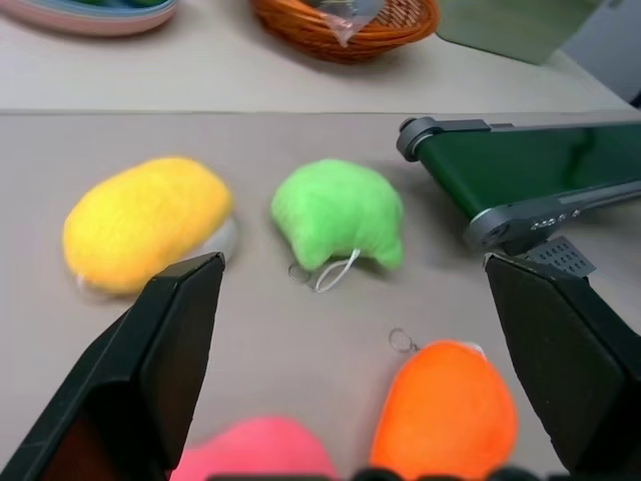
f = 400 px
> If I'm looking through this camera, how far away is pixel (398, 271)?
30.1 cm
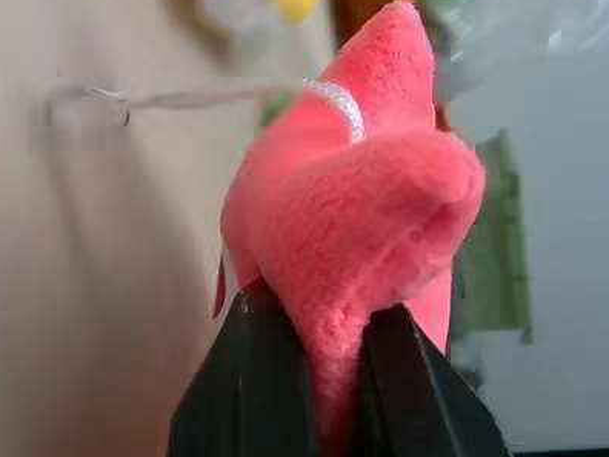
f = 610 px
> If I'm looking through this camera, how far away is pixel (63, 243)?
11.7 cm
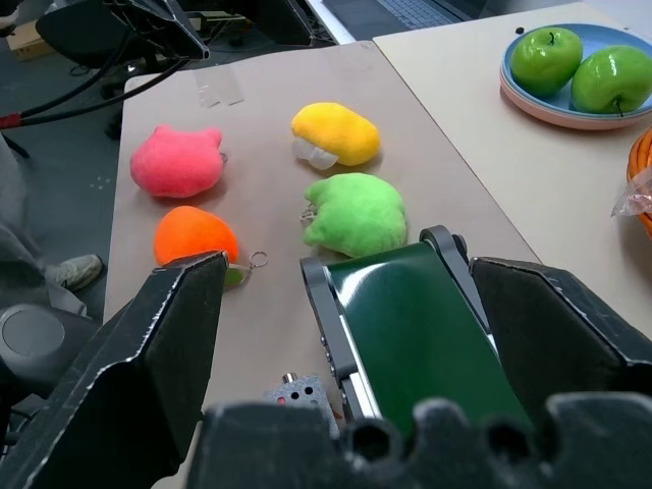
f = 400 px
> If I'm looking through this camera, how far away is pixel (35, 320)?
41.6 cm
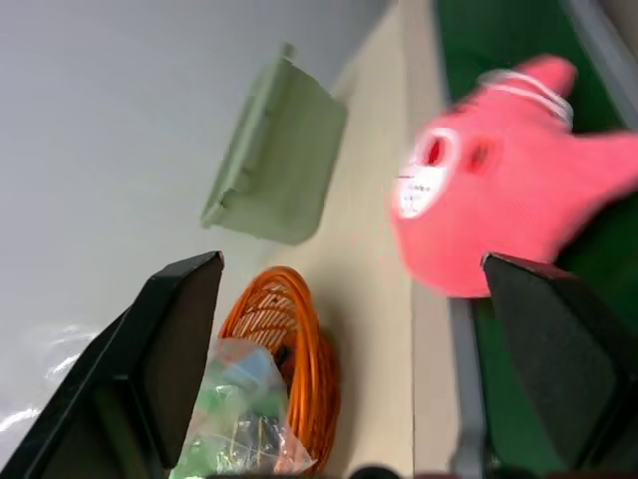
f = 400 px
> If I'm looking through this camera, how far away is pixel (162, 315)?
6.8 cm
